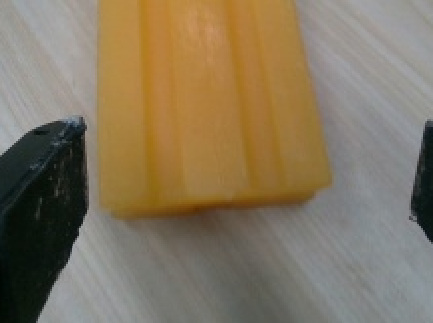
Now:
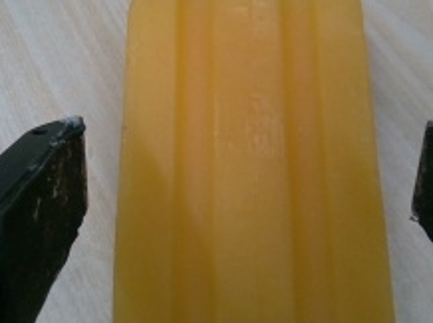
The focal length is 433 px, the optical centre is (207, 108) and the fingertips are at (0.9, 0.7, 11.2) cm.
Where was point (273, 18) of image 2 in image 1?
out of view
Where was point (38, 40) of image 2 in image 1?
[26, 3]
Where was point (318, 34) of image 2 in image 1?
out of view
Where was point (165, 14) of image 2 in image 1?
out of view
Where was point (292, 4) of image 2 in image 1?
out of view
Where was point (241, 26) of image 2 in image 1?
out of view
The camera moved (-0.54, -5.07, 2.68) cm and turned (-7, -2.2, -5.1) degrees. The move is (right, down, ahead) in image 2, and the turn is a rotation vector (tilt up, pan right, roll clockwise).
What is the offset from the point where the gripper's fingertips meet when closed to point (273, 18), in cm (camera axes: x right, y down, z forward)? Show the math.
Same point in image 1: out of view, so can't triangulate
Depth by eye ≈ 12.8 cm
Right of the camera = (x - centre x) * depth / focal length = (273 - 207) * 12.8 / 433 = 2.0 cm
Down from the camera = (y - centre y) * depth / focal length = (18 - 108) * 12.8 / 433 = -2.7 cm
Offset = (right, down, depth) - fingertips = (2.0, -2.7, 12.8) - (0.9, 0.7, 11.2) = (1.1, -3.4, 1.6) cm
Is that point where the fingertips would close? no
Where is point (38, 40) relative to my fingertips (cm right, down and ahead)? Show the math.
Same point in image 1: (26, 3)
Lens distortion: small
With the camera's turn undone = (26, 3) rotated by (7, 2.2, 5.1) degrees = (51, -69)
Parallax in y = -69 - 40 = -109 px
Pixels from centre = -69 - 108 = -177 px
Depth = (focal length * move down - pixels from centre * move ahead) / parallax = (433 * (-5.07) - (-177) * 2.68) / (-109) = (-2195.31 - (-474.36)) / (-109) = -1720.95 / (-109) = 15.8 cm
Right of the camera = (x - centre x) * depth / focal length = (38 - 207) * 15.8 / 433 = -6.2 cm
Down from the camera = (y - centre y) * depth / focal length = (40 - 108) * 15.8 / 433 = -2.5 cm
Offset = (right, down, depth) - fingertips = (-6.2, -2.5, 15.8) - (0.9, 0.7, 11.2) = (-7.1, -3.2, 4.6) cm
Is that point where the fingertips would close? no
